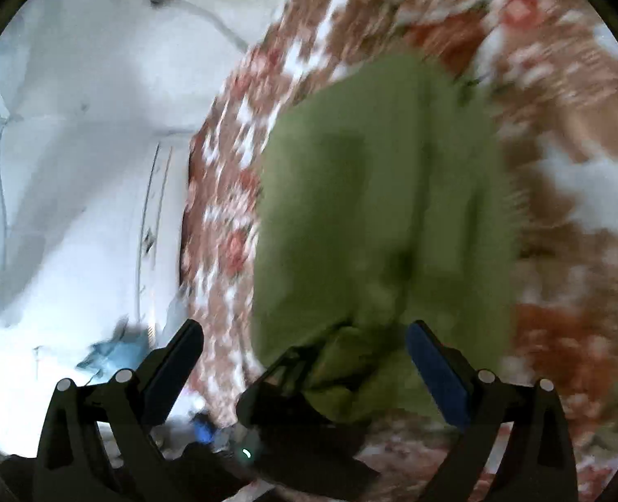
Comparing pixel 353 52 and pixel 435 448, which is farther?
pixel 353 52

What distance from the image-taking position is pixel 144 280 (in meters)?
1.073

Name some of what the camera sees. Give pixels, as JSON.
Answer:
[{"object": "garment", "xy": [388, 193]}]

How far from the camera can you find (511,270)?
6.13 inches

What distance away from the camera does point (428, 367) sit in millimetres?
90

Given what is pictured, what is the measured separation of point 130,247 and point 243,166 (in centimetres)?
85.7

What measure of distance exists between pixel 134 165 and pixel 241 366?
1.179 metres

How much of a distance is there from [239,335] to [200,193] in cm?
68.3

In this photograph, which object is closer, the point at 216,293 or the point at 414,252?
the point at 414,252

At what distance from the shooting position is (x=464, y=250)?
18.8 centimetres

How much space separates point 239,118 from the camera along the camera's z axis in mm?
711

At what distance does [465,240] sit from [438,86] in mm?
165

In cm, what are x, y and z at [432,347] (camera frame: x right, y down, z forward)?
(5.0, 3.9, 8.9)

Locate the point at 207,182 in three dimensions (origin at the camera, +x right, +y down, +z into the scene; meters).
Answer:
(-0.402, -0.274, 0.928)

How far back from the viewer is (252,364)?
491mm

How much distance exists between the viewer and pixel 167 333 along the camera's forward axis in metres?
0.997

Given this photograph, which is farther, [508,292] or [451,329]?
[451,329]

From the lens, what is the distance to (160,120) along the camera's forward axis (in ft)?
3.178
